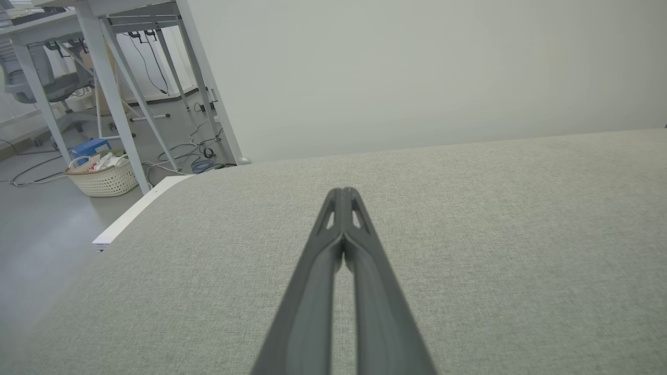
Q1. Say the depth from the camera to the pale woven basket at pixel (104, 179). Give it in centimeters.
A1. That's 121.0 cm.

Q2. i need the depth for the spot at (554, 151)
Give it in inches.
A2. Approximately 15.5 in.

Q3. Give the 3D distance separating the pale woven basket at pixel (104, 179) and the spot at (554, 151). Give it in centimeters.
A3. approx 169.1 cm

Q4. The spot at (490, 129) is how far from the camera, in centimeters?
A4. Maybe 65.3 cm.

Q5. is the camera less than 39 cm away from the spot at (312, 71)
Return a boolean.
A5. false

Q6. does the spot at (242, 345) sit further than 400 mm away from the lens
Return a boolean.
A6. false

